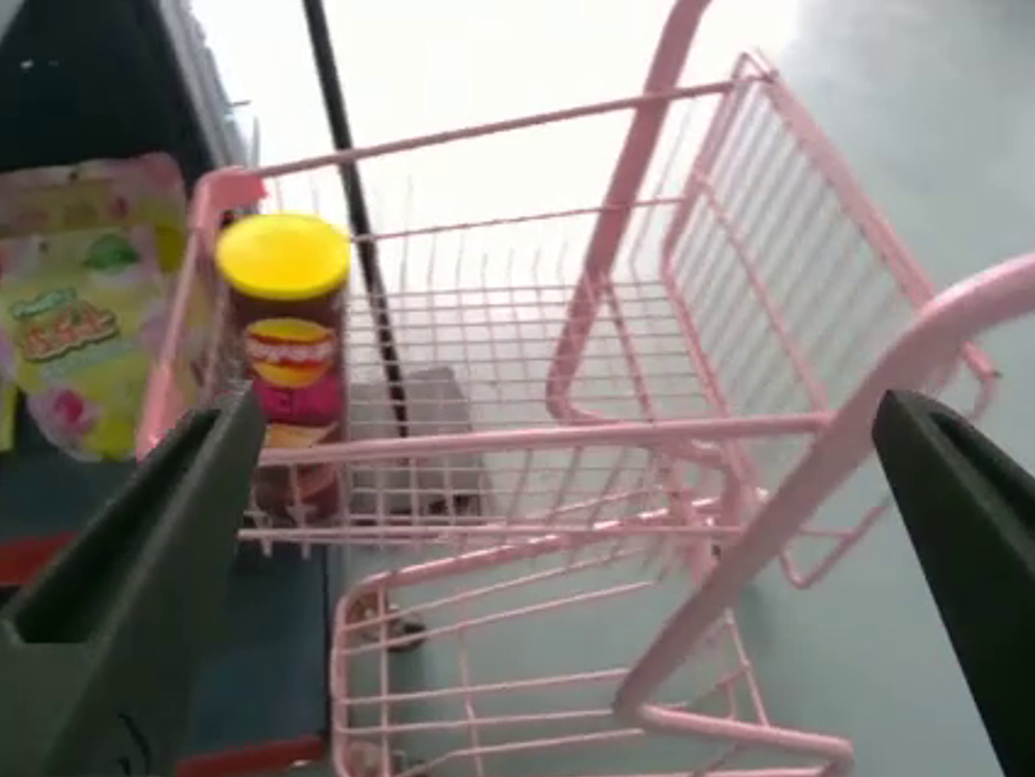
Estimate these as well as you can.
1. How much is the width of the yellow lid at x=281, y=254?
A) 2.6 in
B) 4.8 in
A
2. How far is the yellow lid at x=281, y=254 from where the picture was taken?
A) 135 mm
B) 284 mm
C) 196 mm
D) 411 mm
D
